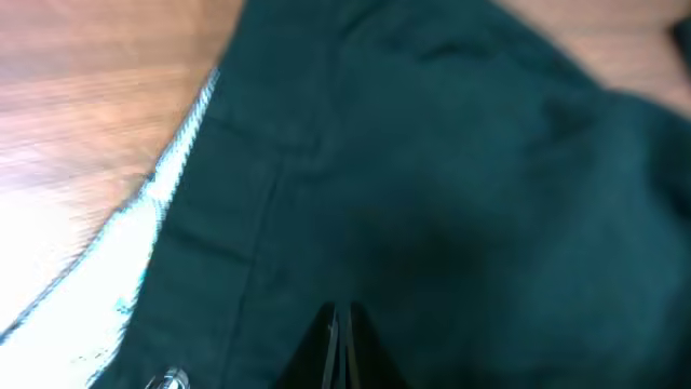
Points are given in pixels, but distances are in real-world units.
Q1. how far is it the spot at x=569, y=307 to the spot at x=93, y=245
A1. 24.8 centimetres

Q2. how far is it the spot at x=564, y=320 to the spot at x=653, y=250
A2. 10.0 centimetres

Q3. how far is it the spot at x=655, y=217 to the spot at x=211, y=152
A3. 29.7 centimetres

Q4. Distance of the spot at x=564, y=320 from camera < 10 centimetres? True or false?
A4. False

Q5. How far is the spot at x=569, y=307 from me, looking through this camera?
A5. 20.8 centimetres

Q6. distance camera the spot at x=211, y=152
A6. 15.5 centimetres

Q7. What's the distance to the spot at x=653, y=250 from the camera position?
A7. 24.1 centimetres

